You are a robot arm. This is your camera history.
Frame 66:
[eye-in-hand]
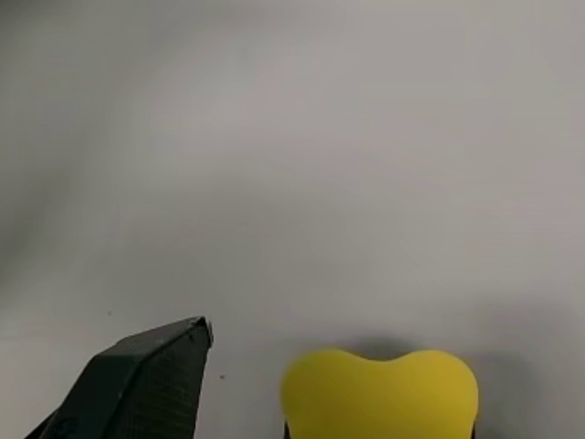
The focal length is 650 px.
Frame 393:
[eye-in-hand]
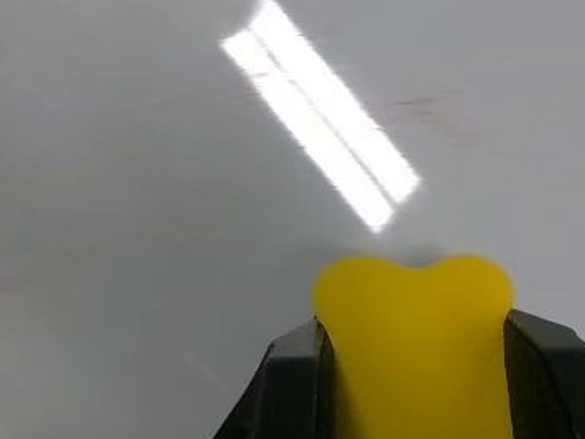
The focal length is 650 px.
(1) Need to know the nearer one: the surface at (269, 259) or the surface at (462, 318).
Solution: The surface at (462, 318)
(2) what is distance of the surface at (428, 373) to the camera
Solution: 8.9 cm
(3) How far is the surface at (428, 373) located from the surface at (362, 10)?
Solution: 7.8 cm
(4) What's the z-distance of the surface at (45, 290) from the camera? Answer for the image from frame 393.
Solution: 12.7 cm
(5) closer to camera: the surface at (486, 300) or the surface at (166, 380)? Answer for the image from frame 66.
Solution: The surface at (166, 380)
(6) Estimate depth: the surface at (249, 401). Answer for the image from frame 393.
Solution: 7.5 cm
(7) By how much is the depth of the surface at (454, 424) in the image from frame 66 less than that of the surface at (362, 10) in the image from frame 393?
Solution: 2.8 cm
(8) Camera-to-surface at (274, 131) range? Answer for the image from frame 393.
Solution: 13.0 cm
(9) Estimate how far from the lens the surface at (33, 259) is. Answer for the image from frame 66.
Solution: 15.1 cm
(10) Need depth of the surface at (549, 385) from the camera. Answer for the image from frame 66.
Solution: 12.5 cm
